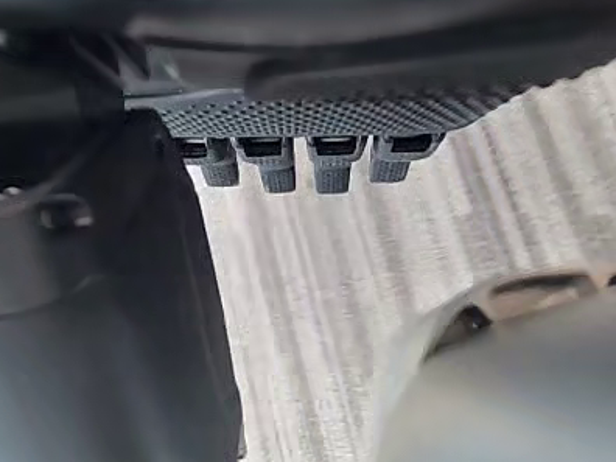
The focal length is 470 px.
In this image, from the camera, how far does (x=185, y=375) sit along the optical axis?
59 millimetres

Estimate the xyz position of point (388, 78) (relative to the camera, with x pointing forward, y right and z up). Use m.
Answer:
(0.056, 0.009, 0.018)

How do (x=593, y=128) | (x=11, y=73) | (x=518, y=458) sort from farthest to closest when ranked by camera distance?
(x=593, y=128)
(x=518, y=458)
(x=11, y=73)

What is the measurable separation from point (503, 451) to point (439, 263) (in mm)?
550

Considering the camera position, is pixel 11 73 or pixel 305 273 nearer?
pixel 11 73

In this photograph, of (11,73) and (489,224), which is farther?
(489,224)

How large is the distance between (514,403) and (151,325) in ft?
0.284

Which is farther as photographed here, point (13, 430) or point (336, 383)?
point (336, 383)

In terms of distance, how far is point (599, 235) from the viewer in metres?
0.559

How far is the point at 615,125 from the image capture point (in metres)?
0.567

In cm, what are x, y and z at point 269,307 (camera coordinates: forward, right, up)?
(74.4, -6.1, -12.3)

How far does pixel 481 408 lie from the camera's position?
11.0 cm

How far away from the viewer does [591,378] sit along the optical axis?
0.100 m

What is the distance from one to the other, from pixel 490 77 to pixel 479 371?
8.1 cm

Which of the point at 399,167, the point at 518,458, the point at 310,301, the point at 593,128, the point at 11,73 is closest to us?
the point at 11,73

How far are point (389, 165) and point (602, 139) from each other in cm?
55.3

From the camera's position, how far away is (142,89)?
0.185ft

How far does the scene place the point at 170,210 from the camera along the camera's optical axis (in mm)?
59

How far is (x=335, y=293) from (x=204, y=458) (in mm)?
641

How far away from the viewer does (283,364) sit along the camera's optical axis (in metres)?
0.723

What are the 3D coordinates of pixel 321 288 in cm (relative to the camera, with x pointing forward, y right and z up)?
(70.8, 2.0, -8.8)

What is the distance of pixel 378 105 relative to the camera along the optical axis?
7.2cm

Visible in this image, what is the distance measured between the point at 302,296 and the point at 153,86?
0.675 metres
